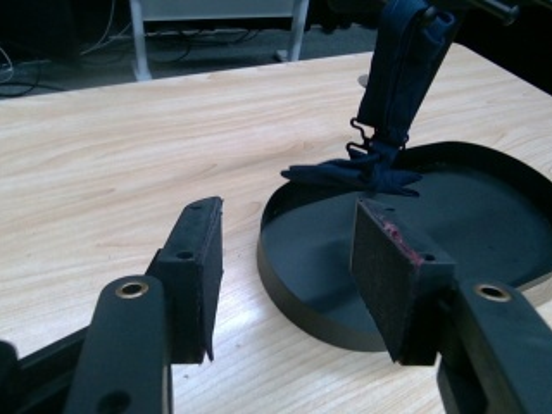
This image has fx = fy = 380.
<question>110 cm — is the surface at (326, 95) closer than that to the camera?</question>
<answer>Yes.</answer>
<question>Which of these two is further from the camera: the surface at (50, 112), the surface at (19, 195)?</question>
<answer>The surface at (50, 112).</answer>
<question>What's the camera depth reading for the surface at (271, 23)?</question>
<answer>209.6 cm.</answer>
<question>Which sits in front relative to the camera, the surface at (187, 375) or the surface at (440, 102)?</question>
<answer>The surface at (187, 375).</answer>
<question>How far do you reckon the surface at (326, 95) is from the surface at (187, 375)?</question>
<answer>37.9 cm.</answer>
<question>How far is the surface at (364, 64) from where the picture was taken?</question>
<answer>56.7 cm.</answer>
